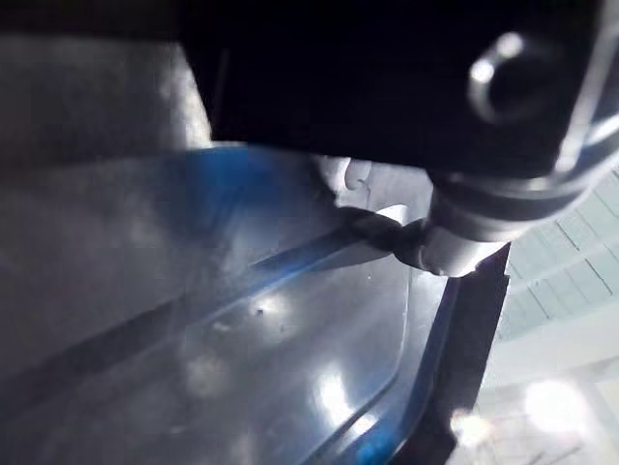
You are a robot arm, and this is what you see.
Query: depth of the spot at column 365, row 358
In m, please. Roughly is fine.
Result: It's 0.17 meters away.
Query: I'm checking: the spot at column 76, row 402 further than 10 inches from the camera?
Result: nope
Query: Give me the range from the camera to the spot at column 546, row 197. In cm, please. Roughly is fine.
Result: Depth: 5 centimeters.
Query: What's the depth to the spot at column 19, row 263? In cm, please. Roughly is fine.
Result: Around 6 centimeters.
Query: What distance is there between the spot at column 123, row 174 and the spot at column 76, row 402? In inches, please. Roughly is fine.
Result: Looks like 4 inches.
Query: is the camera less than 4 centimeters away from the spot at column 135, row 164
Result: nope
